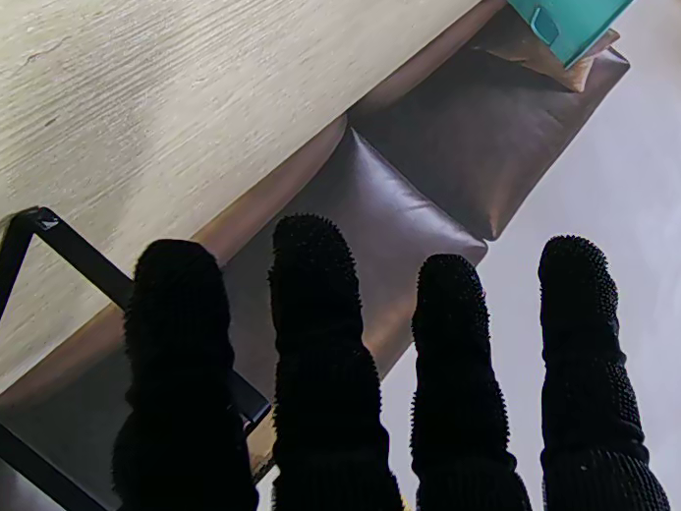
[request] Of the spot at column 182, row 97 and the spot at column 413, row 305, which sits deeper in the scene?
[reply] I think the spot at column 413, row 305.
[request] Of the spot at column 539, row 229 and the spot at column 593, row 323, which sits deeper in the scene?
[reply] I think the spot at column 539, row 229.
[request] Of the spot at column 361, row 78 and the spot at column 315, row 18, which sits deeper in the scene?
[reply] I think the spot at column 361, row 78.
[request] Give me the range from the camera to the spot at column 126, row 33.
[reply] Roughly 0.246m.
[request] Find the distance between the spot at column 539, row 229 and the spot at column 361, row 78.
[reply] 0.261m
